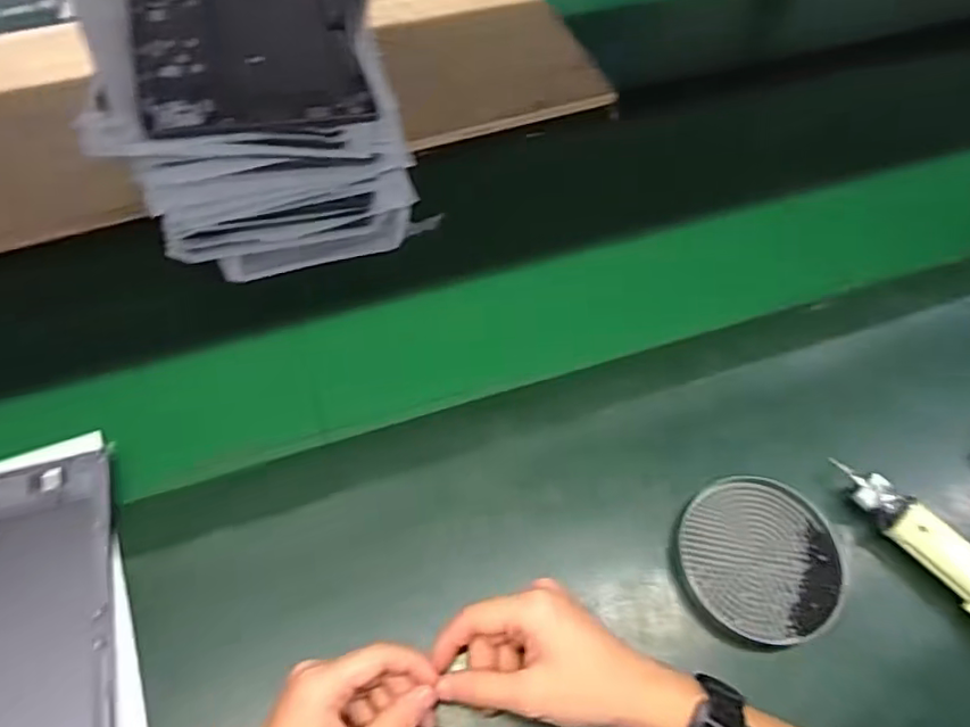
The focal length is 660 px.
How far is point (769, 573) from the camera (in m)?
0.47
